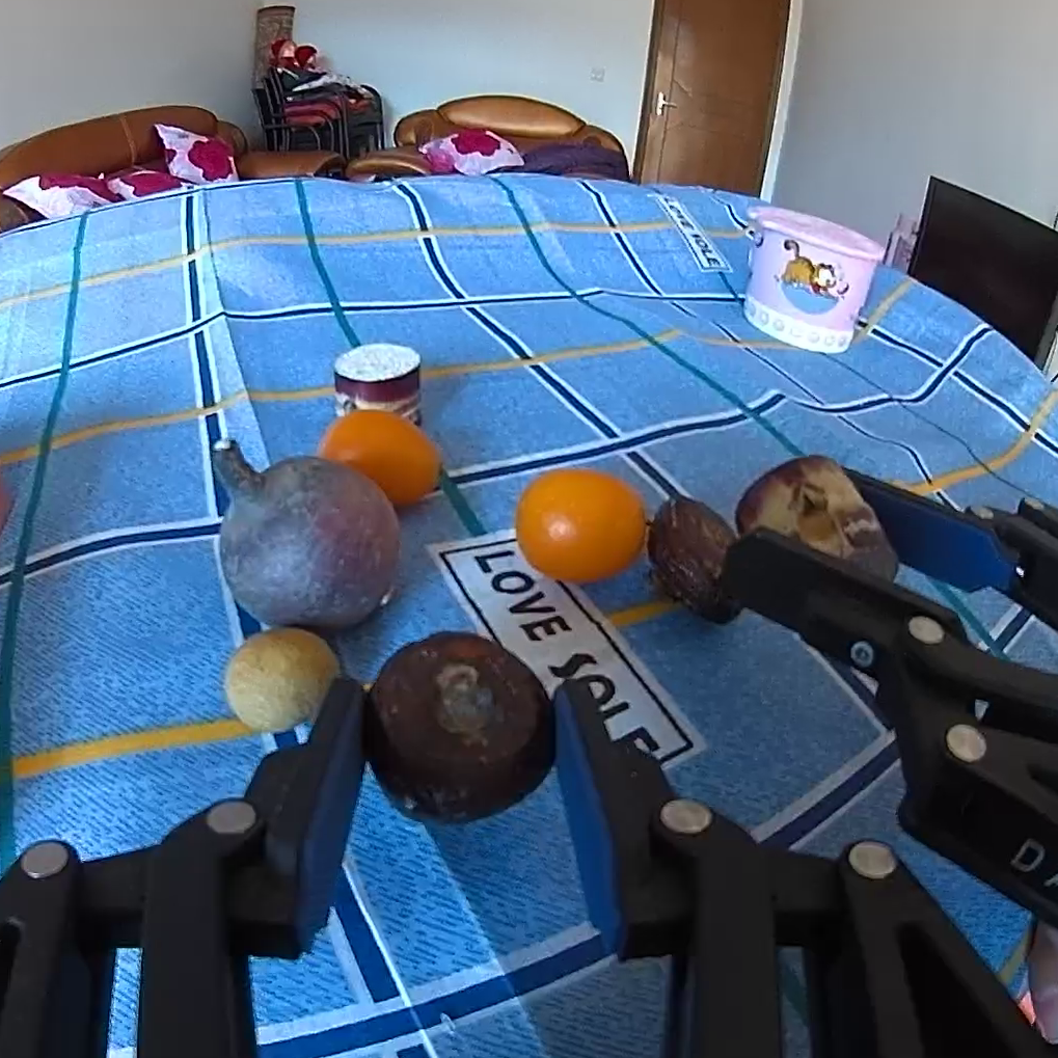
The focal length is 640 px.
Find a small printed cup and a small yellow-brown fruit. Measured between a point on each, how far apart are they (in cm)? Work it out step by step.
Small printed cup: pixel (375, 377), depth ≈ 22.9 cm
Small yellow-brown fruit: pixel (277, 677), depth ≈ 13.7 cm
Difference across the image ≈ 9.1 cm
Depth difference = 22.9 - 13.7 = 9.2 cm
Distance = √(difference across the image² + depth difference²) = √(9.1² + 9.2²) = 12.9 cm
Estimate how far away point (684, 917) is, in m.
0.064
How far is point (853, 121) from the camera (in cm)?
241.3
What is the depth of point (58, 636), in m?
0.159
